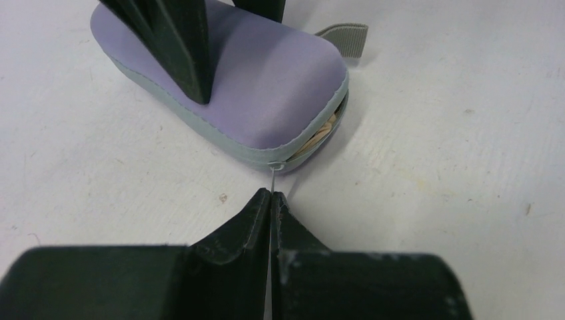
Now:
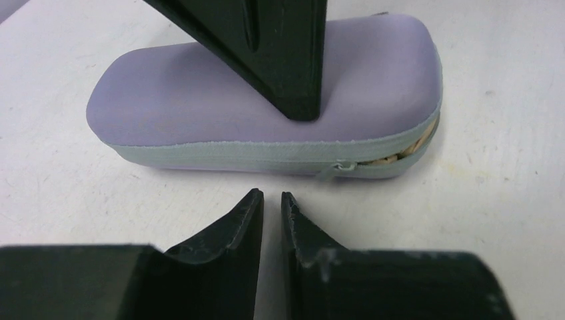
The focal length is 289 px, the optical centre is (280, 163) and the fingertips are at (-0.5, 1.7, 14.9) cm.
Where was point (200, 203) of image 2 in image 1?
[179, 193]
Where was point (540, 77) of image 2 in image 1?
[519, 101]
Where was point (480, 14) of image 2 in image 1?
[474, 28]
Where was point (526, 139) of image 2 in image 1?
[496, 161]
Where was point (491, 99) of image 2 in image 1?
[469, 118]
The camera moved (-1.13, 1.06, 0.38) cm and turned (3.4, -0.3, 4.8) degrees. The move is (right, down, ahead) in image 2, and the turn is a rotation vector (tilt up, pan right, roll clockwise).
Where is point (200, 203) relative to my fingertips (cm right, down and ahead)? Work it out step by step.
In image 1: (179, 193)
Lens distortion: small
With the camera's turn undone = (179, 193) rotated by (-3.4, 0.3, -4.8) degrees = (183, 219)
Disparity in x = 183 − 200 = -17 px
Pixels from centre = 183 − 280 = -97 px
Depth = (focal length × move right − pixels from centre × move ahead) / disparity = (289 × (-1.13) − (-97) × 0.38) / (-17) = (-326.57 − (-36.86)) / (-17) = -289.71 / (-17) = 17.0 cm
Right of the camera = (x − centre x) × depth / focal length = (200 − 280) × 17.0 / 289 = -4.7 cm
Down from the camera = (y − centre y) × depth / focal length = (203 − 163) × 17.0 / 289 = 2.4 cm
From the fingertips = (right, down, depth) − fingertips = (-4.7, 2.4, 17.0) − (-0.5, 1.7, 14.9) = (-4.2, 0.7, 2.1) cm
Is that point where the fingertips would close? no
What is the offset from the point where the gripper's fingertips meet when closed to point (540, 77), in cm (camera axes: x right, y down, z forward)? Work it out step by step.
In image 1: (519, 101)
Lens distortion: small
With the camera's turn undone = (519, 101) rotated by (-3.4, 0.3, -4.8) degrees = (513, 99)
Disparity in x = 513 − 540 = -27 px
Pixels from centre = 513 − 280 = 233 px
Depth = (focal length × move right − pixels from centre × move ahead) / disparity = (289 × (-1.13) − 233 × 0.38) / (-27) = (-326.57 − 88.54) / (-27) = -415.11 / (-27) = 15.4 cm
Right of the camera = (x − centre x) × depth / focal length = (540 − 280) × 15.4 / 289 = 13.9 cm
Down from the camera = (y − centre y) × depth / focal length = (77 − 163) × 15.4 / 289 = -4.6 cm
From the fingertips = (right, down, depth) − fingertips = (13.9, -4.6, 15.4) − (-0.5, 1.7, 14.9) = (14.4, -6.3, 0.5) cm
Is that point where the fingertips would close? no
